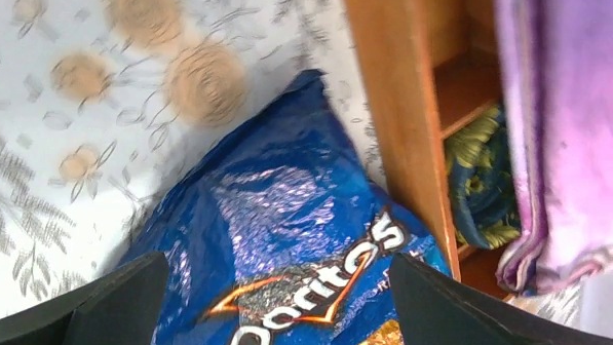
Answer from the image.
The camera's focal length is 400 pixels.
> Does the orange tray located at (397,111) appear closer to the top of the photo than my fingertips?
Yes
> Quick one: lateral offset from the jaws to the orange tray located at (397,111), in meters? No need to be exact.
Right 0.06 m
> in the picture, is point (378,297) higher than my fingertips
No
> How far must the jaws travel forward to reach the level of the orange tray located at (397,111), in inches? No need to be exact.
4 in
